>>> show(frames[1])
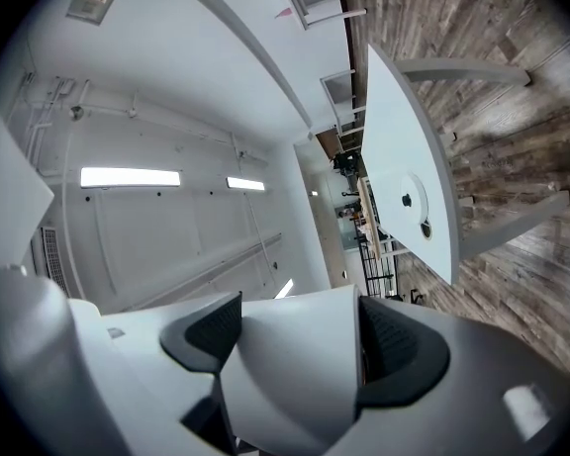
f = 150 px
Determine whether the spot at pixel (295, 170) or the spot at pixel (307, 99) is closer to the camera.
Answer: the spot at pixel (307, 99)
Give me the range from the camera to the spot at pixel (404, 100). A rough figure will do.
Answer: 0.2 metres
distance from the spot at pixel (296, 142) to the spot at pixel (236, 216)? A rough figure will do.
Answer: 2.7 metres
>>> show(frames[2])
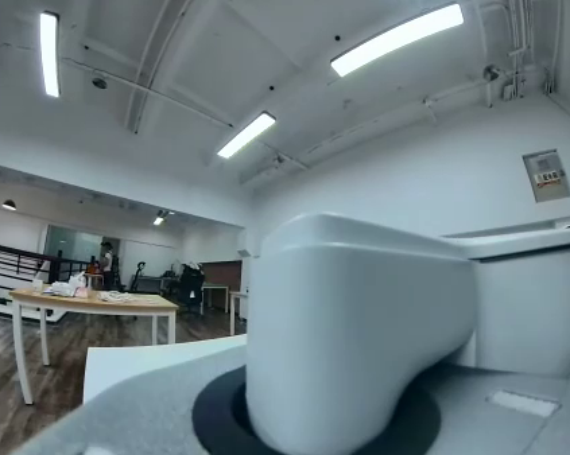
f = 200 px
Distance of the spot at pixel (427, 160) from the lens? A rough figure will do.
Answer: 2.0 metres
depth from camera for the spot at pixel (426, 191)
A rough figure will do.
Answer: 2.0 metres
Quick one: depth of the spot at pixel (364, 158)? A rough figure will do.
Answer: 2.7 metres
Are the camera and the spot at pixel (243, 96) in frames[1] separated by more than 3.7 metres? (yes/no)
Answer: no
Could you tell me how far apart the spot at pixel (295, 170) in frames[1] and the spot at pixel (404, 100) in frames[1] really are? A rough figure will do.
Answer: 4.2 metres
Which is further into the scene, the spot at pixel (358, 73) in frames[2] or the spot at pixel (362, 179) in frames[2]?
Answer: the spot at pixel (362, 179) in frames[2]
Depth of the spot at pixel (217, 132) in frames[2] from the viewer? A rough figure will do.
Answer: 3.1 metres
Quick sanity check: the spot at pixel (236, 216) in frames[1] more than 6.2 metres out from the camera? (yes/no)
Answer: no
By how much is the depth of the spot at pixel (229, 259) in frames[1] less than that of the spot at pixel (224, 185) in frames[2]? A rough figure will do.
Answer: 1.4 metres
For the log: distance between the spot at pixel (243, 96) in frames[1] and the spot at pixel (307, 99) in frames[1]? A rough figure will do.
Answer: 1.4 metres
